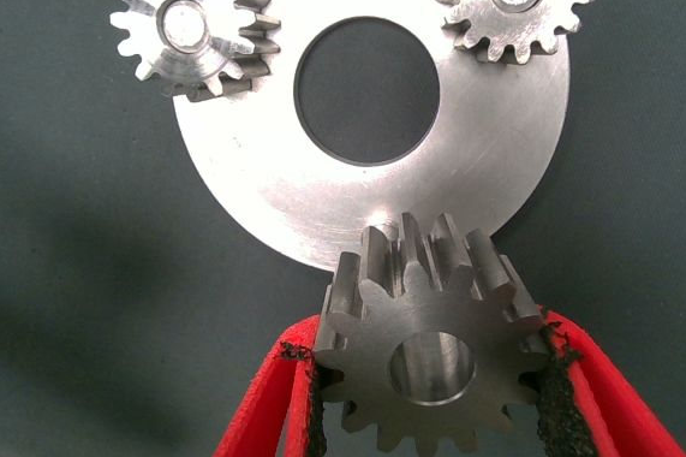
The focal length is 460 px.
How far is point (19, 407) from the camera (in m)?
0.216
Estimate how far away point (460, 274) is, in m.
0.075
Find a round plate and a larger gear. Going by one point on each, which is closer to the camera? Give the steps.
Round plate: pixel (305, 201), depth ≈ 17.3 cm
Larger gear: pixel (423, 319), depth ≈ 7.7 cm
Comparison: 7.7 < 17.3
Closer to the camera: larger gear
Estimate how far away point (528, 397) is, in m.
0.083
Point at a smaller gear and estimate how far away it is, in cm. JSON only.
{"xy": [196, 24], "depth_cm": 12.8}
